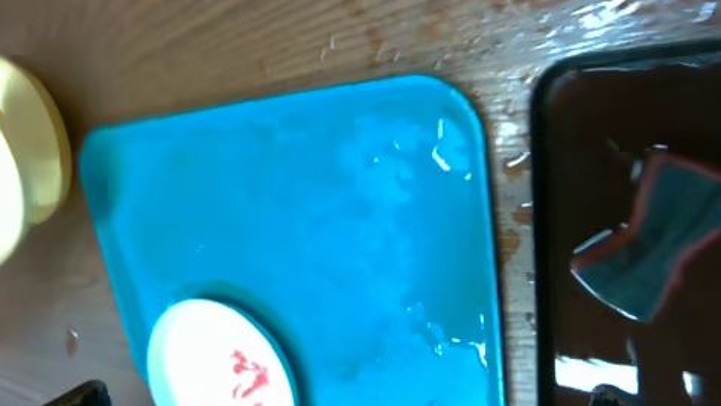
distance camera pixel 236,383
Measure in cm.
49.2
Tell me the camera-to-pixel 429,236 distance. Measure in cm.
36.7
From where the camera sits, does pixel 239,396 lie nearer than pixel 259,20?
no
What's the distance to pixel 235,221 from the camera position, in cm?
44.6
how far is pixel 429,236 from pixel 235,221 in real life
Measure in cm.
18.4
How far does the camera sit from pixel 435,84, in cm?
32.9
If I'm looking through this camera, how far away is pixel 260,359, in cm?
46.7
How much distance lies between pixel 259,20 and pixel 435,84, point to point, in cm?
15.6
